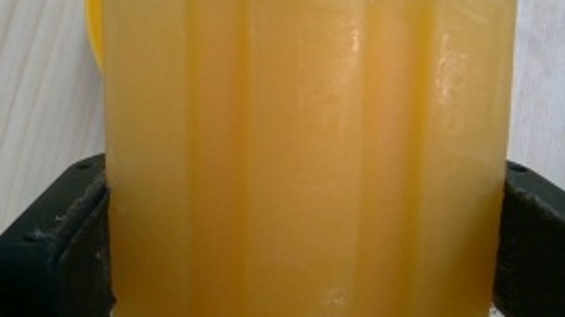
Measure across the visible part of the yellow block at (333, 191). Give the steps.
True size ≈ 6.5 cm
Opposite edges: (113, 191), (501, 191)
Size in the image = 501 - 113 = 388 px
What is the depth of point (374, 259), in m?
0.076
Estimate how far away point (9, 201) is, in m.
0.212
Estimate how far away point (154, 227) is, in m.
0.079
